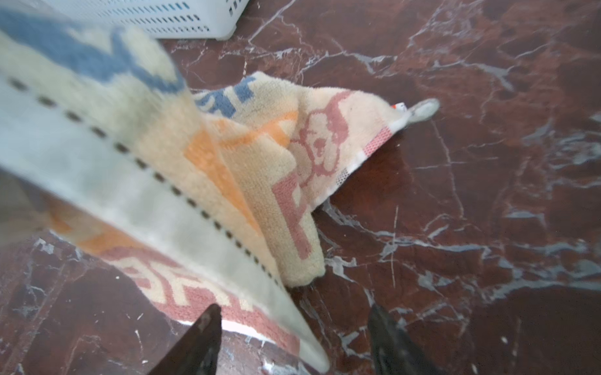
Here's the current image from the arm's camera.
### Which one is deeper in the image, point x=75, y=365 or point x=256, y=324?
Point x=75, y=365.

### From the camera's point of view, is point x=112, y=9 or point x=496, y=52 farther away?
Point x=112, y=9.

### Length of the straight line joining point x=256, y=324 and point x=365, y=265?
6.9 cm.

